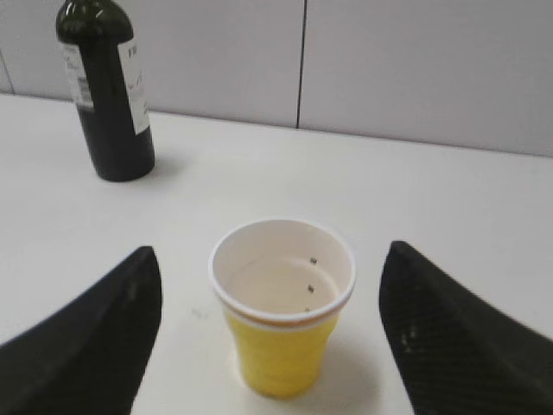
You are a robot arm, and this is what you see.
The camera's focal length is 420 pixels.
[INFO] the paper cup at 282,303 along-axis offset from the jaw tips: 3.4 inches.
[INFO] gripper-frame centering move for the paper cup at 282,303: Right: 0.2 inches; down: 3.1 inches.
